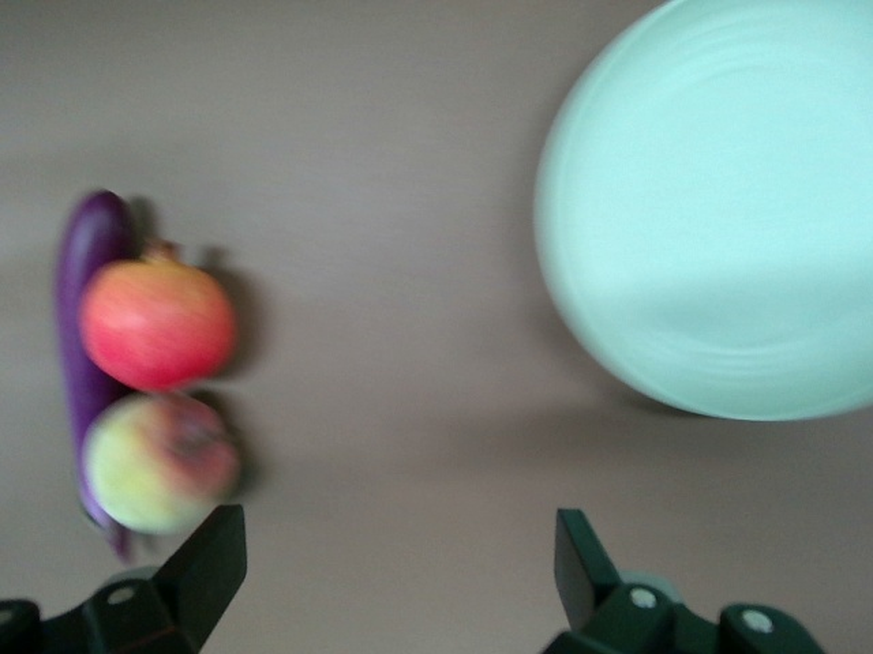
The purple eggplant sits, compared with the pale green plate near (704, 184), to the left in the photo.
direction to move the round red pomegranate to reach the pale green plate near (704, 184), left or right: right
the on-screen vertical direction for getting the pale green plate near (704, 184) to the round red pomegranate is down
